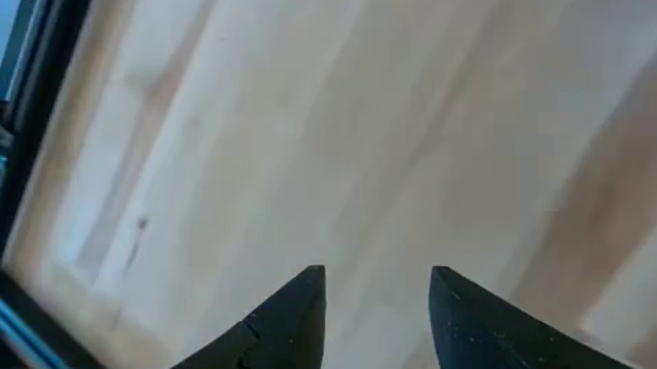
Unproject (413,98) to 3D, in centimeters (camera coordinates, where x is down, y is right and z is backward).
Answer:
(-4.5, 4.5, -23.5)

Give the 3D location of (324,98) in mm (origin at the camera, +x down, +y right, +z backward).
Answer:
(-49, -2, -255)

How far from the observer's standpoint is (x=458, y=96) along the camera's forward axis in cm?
22.6

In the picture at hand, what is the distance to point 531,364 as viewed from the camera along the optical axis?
6.0 centimetres

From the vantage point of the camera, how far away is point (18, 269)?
361 millimetres

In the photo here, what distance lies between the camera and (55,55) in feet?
1.057

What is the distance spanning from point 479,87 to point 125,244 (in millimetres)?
255

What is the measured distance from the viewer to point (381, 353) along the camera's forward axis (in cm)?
24.6

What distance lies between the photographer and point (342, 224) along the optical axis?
0.829 feet

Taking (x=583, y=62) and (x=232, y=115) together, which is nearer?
(x=583, y=62)

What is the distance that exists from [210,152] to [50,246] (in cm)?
16.7

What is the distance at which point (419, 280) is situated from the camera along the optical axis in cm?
23.7

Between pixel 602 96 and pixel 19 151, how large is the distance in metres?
0.378

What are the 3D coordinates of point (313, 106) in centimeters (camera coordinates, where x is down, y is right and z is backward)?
(-4.4, -0.8, -25.7)

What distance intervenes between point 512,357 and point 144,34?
12.12 inches

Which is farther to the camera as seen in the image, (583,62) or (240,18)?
(240,18)

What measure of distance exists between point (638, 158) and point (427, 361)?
0.145 m

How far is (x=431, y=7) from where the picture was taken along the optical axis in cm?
23.1

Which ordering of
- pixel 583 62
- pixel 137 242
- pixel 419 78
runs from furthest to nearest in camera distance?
pixel 137 242, pixel 419 78, pixel 583 62

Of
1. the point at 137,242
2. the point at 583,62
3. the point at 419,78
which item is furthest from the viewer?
the point at 137,242

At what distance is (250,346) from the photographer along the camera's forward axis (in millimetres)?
66

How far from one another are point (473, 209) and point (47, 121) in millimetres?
311

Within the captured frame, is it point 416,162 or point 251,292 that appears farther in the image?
point 251,292
